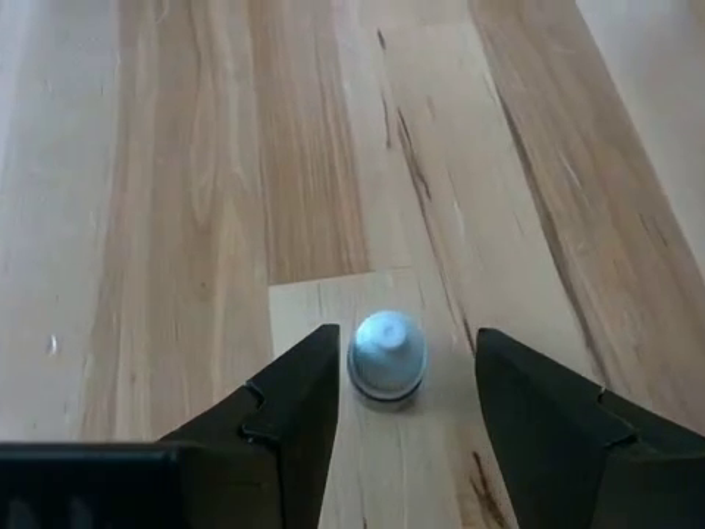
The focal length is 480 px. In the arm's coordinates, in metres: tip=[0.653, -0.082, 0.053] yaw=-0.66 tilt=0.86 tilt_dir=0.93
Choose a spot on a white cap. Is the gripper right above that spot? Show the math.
White cap: pixel (388, 357)
Where the gripper would land: (417, 351)
Gap right in the image ~ -0.007 m
Gap up in the image ~ -0.001 m
Image right, in the arm's axes = (cos(yaw), sin(yaw)) = (cos(-0.66), sin(-0.66)) = (0.790, -0.613)
Image up, in the arm's axes = (-sin(yaw), cos(yaw)) = (0.613, 0.790)
Move = gap right * image right + gap up * image up = -0.007 * (0.790, -0.613) + (-0.001) * (0.613, 0.790) = (-0.006, 0.004) m
Goal = tip + move = (0.653, -0.082) + (-0.006, 0.004) = (0.647, -0.078) m
Distance to move = sqrt((-0.006)**2 + 0.004**2) = 0.007 m
Lined up (within 0.02 m)? 0.007 < 0.02, so yes
